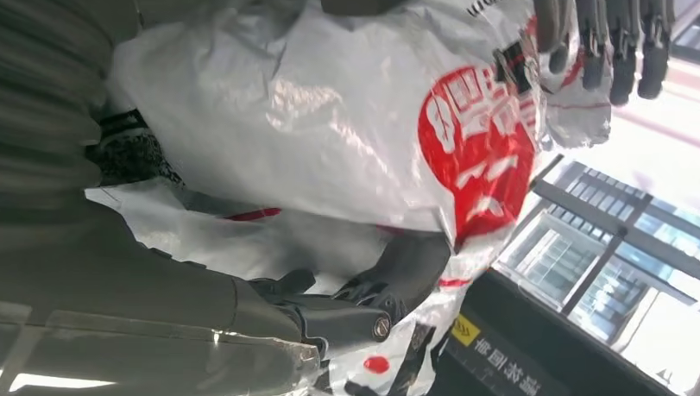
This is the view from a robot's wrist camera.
> What's the distance to the point at <572, 376> from the camera position? (Unit: mm) Digits only.
383
> Would the point at <478, 355> be more than 600 mm from the camera in this shot?
No
> Find the real distance, not the image one, between the point at <482, 388> and the point at <547, 391>. (Unit: mm) Digits only.
67
> Quick one: depth of the point at <588, 368>? (Unit: mm) Digits only.
388
